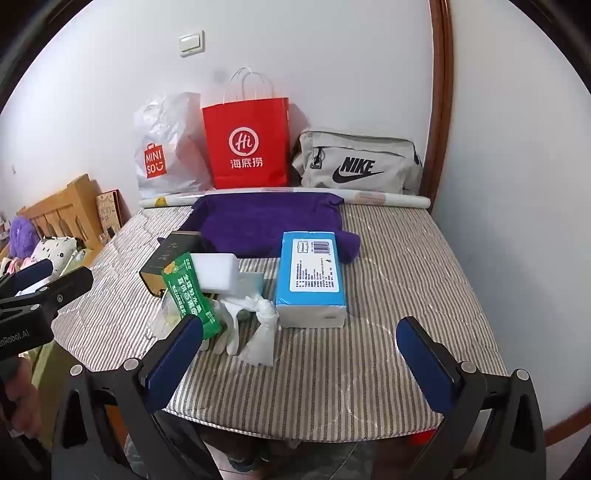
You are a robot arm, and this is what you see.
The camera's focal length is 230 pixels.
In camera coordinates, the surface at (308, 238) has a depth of 37.6 cm.
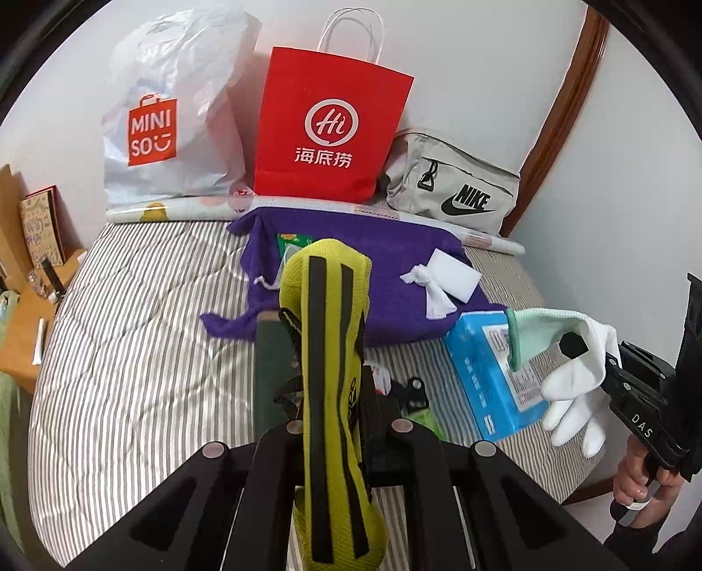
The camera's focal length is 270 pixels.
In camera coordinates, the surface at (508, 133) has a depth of 51.5 cm.
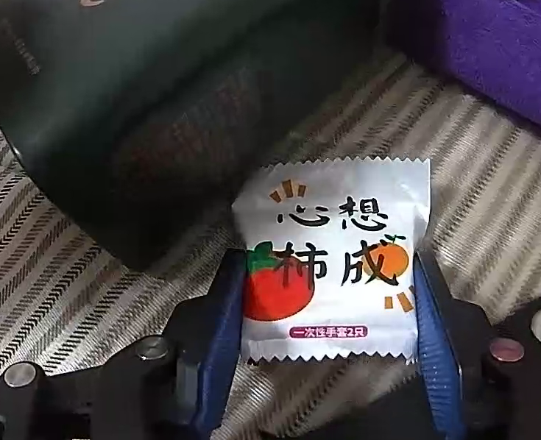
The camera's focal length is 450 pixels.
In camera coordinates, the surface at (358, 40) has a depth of 13.1 cm.
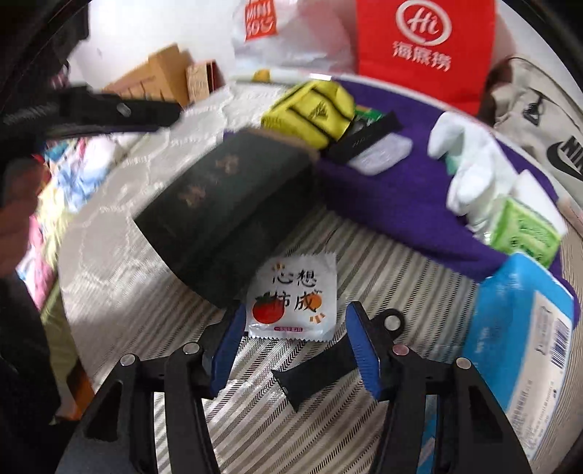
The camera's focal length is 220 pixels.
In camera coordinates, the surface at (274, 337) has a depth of 14.1 cm.
